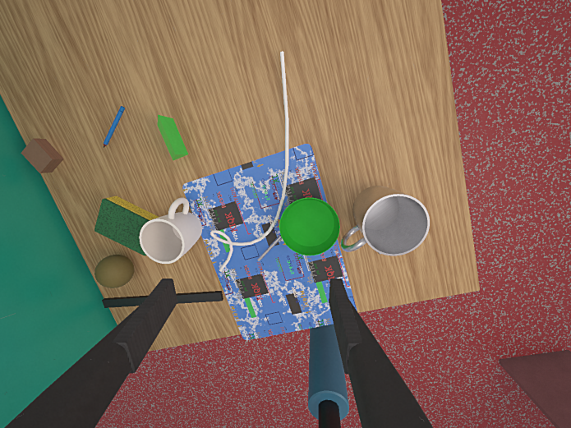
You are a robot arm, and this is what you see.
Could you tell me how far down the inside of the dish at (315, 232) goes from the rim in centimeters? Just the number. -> 2.6
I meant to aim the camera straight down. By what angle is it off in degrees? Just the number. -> 15
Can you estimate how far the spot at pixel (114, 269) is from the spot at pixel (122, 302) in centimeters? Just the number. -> 12.2
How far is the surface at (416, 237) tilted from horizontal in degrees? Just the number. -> 89
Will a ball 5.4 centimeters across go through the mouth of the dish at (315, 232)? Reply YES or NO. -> YES
